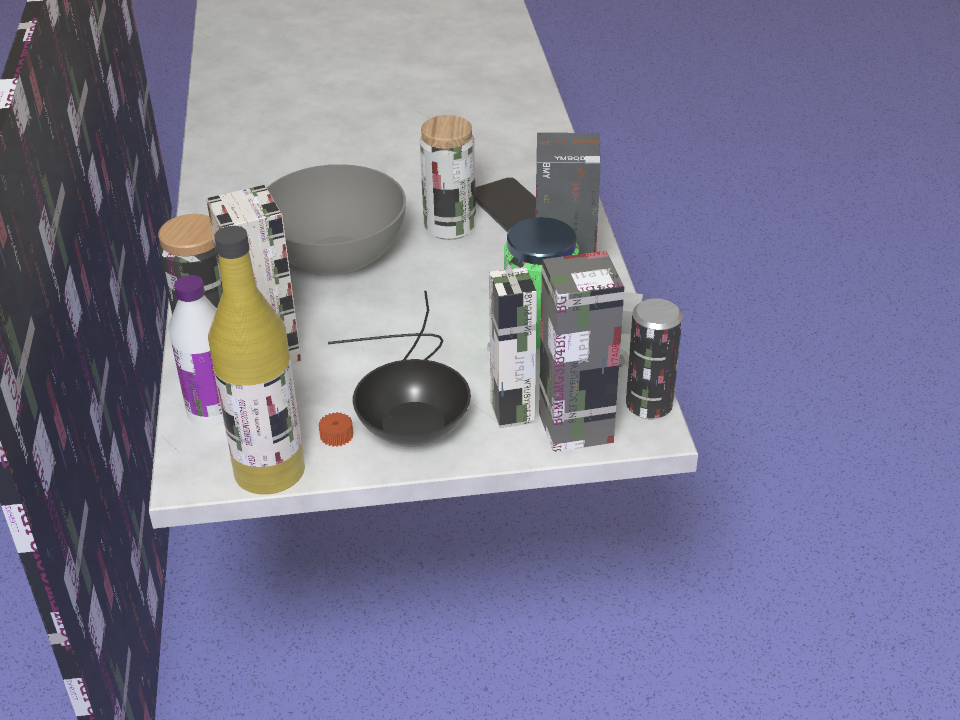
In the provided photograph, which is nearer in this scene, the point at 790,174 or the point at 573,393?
the point at 573,393

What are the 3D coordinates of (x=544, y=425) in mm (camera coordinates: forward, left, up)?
(1419, -71, -72)

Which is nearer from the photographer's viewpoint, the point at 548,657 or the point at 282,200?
the point at 282,200

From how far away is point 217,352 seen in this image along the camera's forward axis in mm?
1240

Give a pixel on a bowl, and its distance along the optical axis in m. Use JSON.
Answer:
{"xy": [338, 216], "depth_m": 1.729}

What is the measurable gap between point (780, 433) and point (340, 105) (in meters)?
1.001

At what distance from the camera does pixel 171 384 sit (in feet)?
4.892

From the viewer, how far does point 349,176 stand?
171.8 centimetres

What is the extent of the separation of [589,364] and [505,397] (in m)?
0.117

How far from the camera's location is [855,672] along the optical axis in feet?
6.390

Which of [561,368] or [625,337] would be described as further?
[625,337]

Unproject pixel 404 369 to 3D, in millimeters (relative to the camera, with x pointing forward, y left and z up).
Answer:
(1454, 85, -11)

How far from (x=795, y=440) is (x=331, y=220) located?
3.437ft

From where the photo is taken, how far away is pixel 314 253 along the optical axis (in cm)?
157.6

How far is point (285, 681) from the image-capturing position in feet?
6.399

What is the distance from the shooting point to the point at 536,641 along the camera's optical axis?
2.002 metres

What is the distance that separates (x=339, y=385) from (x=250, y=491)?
19.0 centimetres

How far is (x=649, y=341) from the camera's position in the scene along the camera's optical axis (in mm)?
1359
